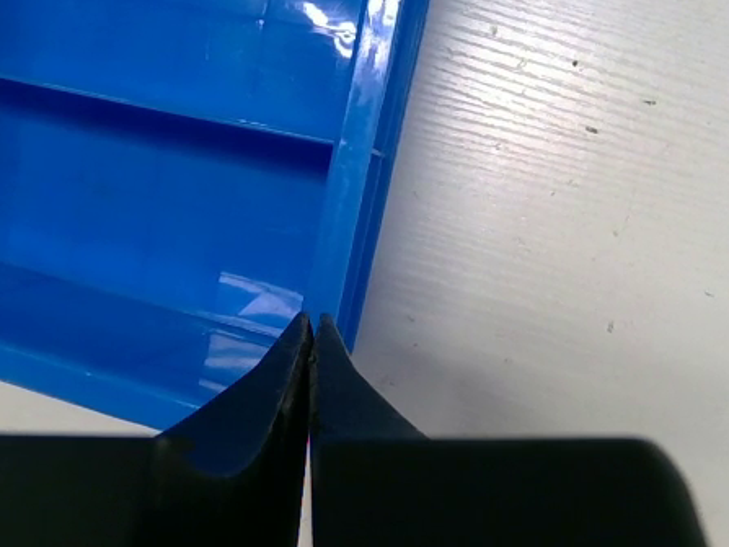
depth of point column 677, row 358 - 9.5in.
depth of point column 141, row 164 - 10.3in.
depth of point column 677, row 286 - 9.3in.
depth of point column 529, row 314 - 9.7in.
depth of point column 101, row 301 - 10.1in.
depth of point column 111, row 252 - 10.6in.
